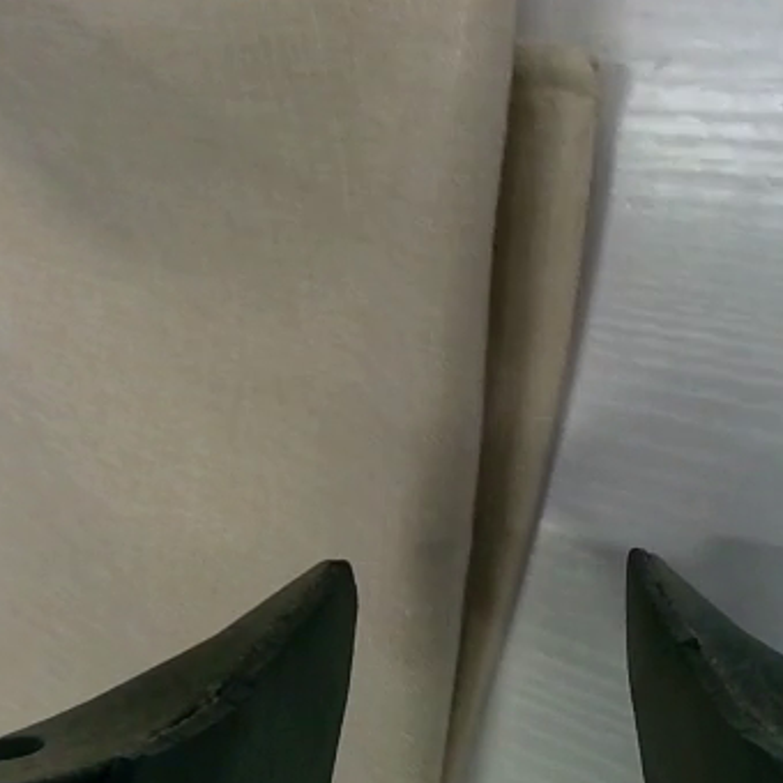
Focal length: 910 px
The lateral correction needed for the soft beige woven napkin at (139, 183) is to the left.
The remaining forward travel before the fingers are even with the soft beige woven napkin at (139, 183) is 9.8 centimetres.
